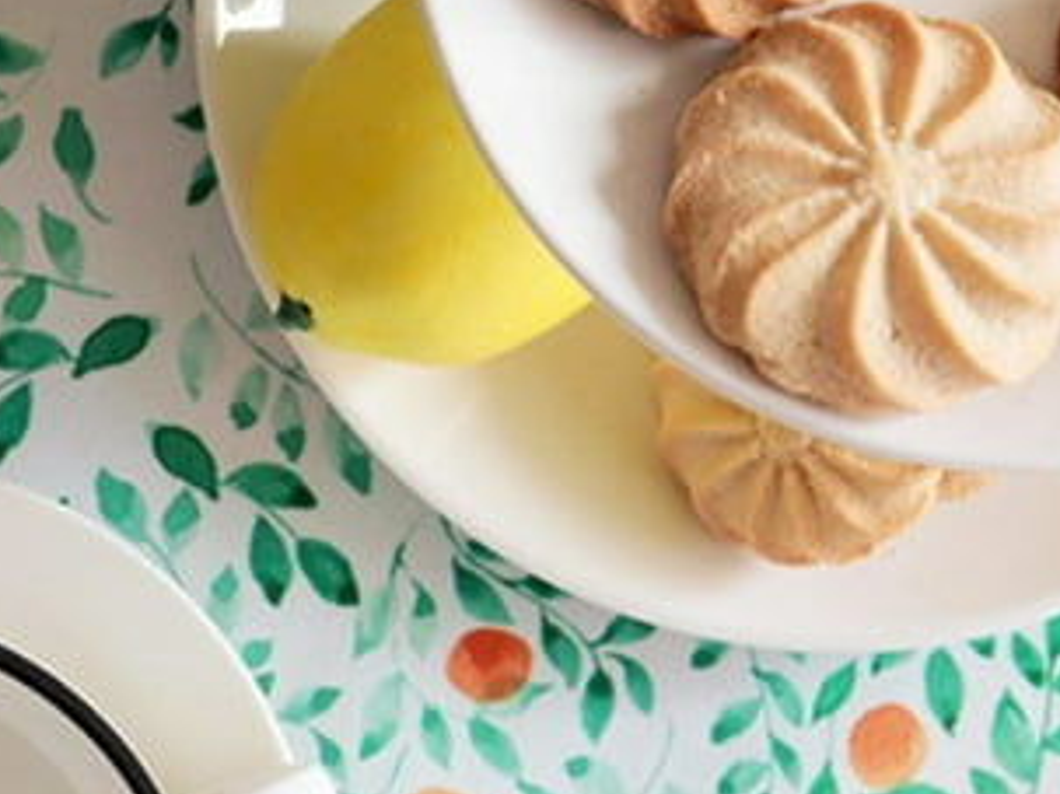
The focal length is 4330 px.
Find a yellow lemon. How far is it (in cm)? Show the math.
Location: (397, 208)
Edges: (320, 54), (474, 362)
Apparent span = √((474 − 320)² + (362 − 54)²) = 344 px
Physical span ≈ 5.2 cm
Depth = focal length × physical span / apparent span = 4330 × 5.2 / 344 = 65.5 cm
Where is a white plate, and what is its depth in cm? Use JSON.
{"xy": [596, 376], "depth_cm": 69.7}
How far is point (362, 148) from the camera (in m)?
0.655
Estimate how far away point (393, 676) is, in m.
0.715
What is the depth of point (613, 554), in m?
0.689
